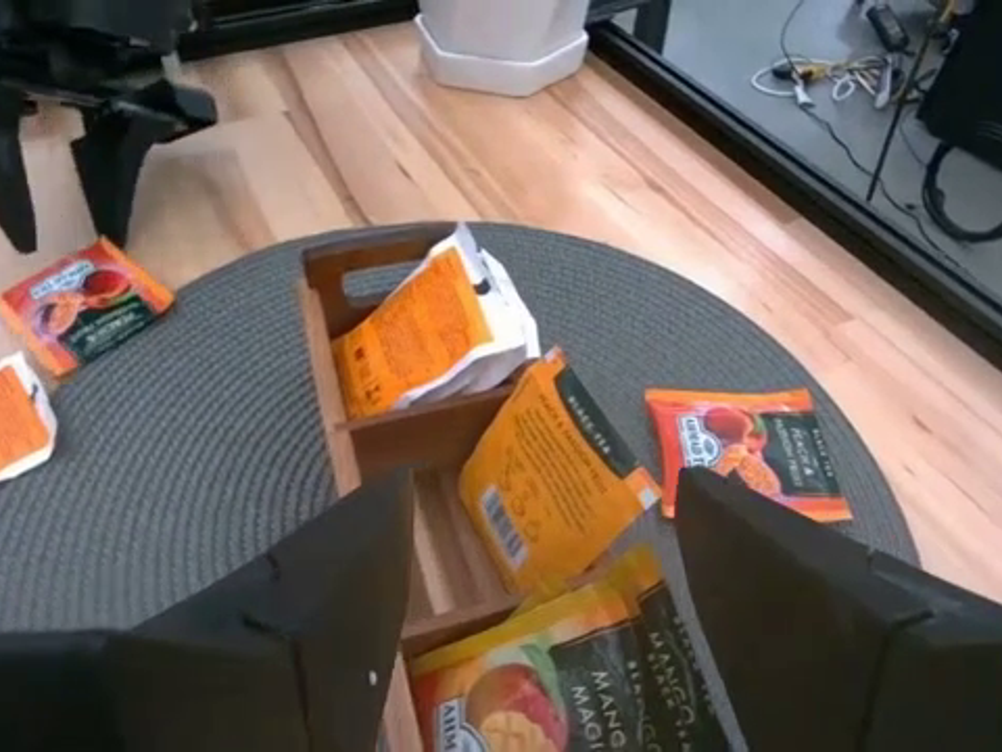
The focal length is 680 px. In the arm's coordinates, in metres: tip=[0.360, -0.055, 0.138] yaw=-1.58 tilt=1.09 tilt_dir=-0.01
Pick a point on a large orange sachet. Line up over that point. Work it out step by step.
Large orange sachet: at (737, 435)
Spot straight below the gripper: (524, 681)
Gap right in the image ≈ 0.099 m
Gap up in the image ≈ 0.121 m
Image right, in the arm's axes = (cos(yaw), sin(yaw)) = (cos(-1.58), sin(-1.58)) = (-0.009, -1.000)
Image up, in the arm's axes = (-sin(yaw), cos(yaw)) = (1.000, -0.009)
Move = gap right · image right + gap up · image up = 0.099 · (-0.009, -1.000) + 0.121 · (1.000, -0.009) = (0.120, -0.100) m
Goal = tip + move = (0.360, -0.055) + (0.120, -0.100) = (0.480, -0.155) m
Length of the move = √(0.120² + (-0.100)²) = 0.156 m
Already lined up (within 0.02 m)? 0.156 ≥ 0.02, so no
